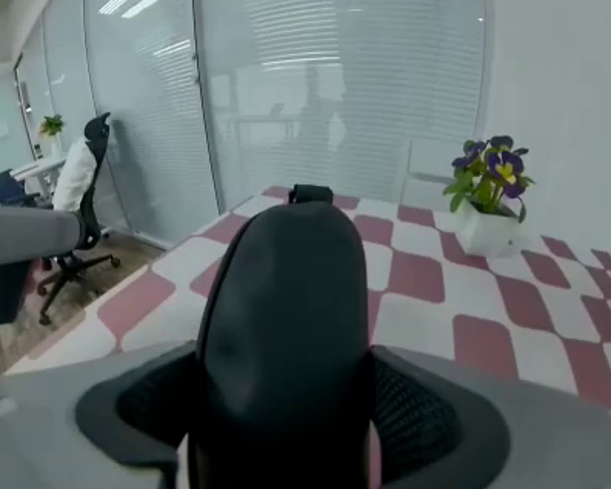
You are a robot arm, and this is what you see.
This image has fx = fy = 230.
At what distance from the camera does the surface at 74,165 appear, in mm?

863 millimeters

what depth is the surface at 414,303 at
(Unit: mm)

222 millimeters

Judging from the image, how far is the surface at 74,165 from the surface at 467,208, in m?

1.60 meters

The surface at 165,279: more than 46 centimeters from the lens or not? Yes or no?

no

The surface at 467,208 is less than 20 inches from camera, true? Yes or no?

yes

